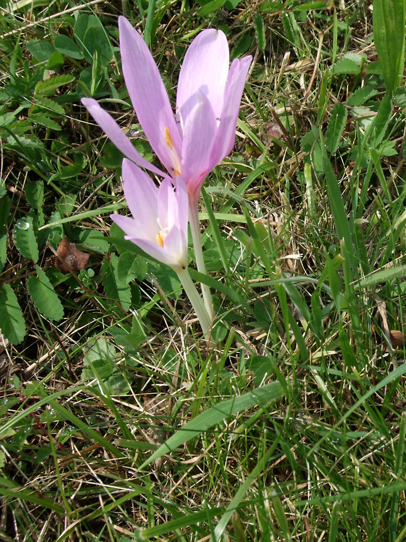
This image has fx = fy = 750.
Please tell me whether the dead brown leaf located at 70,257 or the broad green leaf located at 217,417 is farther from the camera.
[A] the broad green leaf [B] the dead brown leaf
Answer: B
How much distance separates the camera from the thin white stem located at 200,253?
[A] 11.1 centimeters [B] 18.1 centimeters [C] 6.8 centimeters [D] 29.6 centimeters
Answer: D
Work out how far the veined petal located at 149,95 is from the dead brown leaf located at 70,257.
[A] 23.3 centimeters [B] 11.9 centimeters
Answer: B
